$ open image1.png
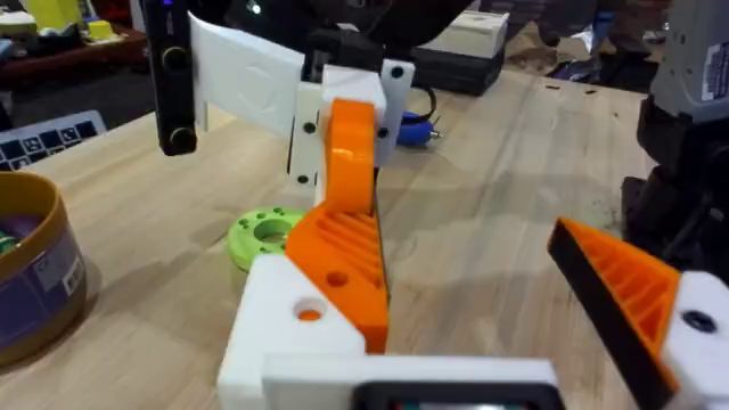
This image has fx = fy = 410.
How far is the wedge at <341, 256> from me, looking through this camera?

6.2 in

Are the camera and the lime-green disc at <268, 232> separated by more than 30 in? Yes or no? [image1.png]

No

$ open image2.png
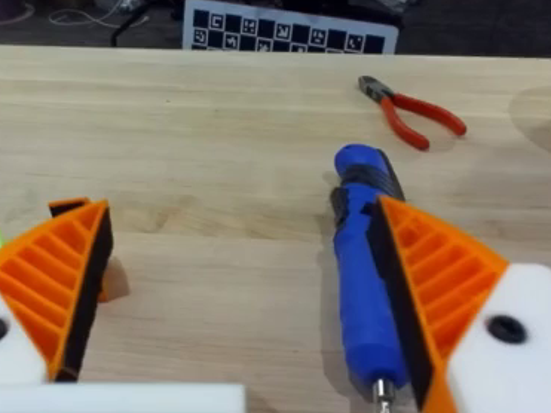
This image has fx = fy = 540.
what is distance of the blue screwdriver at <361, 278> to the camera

12.8 in

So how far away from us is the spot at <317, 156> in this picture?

19.1 in

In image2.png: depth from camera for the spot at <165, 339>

13.2 in

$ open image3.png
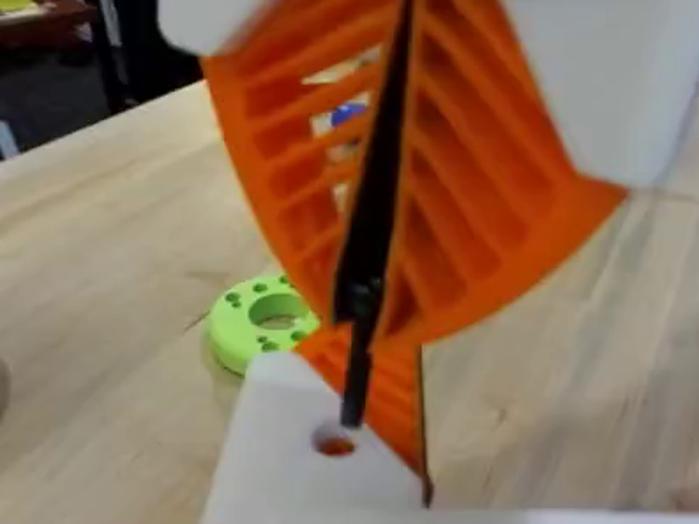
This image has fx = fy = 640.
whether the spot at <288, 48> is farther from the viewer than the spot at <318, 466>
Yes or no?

Yes

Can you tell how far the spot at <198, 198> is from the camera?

23.0 in

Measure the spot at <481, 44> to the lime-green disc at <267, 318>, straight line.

13.4 in

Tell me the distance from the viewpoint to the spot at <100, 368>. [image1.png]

12.2 in

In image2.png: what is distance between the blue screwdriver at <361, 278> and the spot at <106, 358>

6.3 in

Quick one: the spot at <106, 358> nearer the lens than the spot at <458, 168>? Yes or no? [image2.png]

Yes

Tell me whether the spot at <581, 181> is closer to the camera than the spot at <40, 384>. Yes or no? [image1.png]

No

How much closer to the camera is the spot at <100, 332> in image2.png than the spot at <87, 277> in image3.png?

5.9 in

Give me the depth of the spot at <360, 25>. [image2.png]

57.7 in

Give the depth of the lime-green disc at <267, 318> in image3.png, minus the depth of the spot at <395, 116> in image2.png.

-3.3 in

